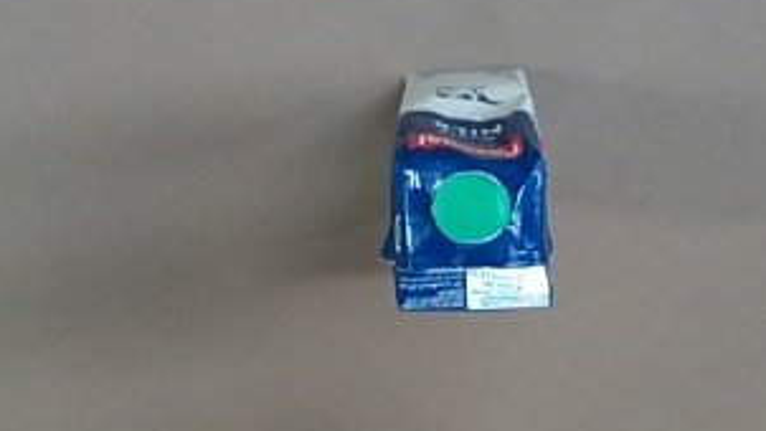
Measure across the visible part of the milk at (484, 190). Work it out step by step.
True size ≈ 6.9 cm
Endpoints: (392, 194), (544, 188)
Size in the image = √((544 - 392)² + (194 - 188)²) = 152 px
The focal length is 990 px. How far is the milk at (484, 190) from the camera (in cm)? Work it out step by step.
Distance = focal length × true size / size in the image = 990 × 6.9 / 152 = 44.9 cm
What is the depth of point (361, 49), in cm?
63.1
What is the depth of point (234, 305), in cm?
66.9
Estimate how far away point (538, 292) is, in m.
0.447
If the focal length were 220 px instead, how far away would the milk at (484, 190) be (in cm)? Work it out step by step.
Distance = focal length × true size / size in the image = 220 × 6.9 / 152 = 10.0 cm
